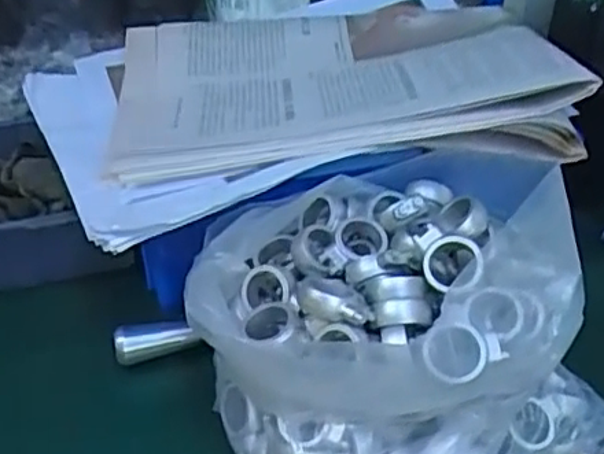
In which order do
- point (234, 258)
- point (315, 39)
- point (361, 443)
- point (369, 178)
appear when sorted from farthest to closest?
point (315, 39)
point (369, 178)
point (234, 258)
point (361, 443)

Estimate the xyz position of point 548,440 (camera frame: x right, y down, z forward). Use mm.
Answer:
(114, 99, 358)

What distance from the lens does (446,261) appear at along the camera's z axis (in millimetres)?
336

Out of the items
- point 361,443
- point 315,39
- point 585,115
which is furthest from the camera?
point 315,39

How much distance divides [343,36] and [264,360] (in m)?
0.287

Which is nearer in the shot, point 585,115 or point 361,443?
point 361,443

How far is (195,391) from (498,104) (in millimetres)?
231

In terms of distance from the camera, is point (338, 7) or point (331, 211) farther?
point (338, 7)

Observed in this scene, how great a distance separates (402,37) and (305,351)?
0.940 feet

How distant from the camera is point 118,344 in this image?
0.431 m

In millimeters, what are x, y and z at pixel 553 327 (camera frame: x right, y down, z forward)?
(106, 42, 325)

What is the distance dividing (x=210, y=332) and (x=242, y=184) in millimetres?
109

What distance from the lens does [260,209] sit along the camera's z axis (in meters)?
0.389

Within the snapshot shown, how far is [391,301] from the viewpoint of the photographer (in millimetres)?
320

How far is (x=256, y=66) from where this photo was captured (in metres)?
0.530

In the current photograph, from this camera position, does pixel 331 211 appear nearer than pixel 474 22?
Yes

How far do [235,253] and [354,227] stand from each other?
0.059 meters

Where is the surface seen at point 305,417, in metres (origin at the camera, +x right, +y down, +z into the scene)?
(0.001, 0.080, 0.324)

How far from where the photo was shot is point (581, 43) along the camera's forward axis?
496mm

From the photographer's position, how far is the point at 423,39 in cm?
52.5

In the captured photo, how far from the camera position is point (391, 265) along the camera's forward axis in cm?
33.2

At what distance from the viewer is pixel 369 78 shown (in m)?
0.492

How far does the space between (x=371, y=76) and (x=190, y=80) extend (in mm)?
124
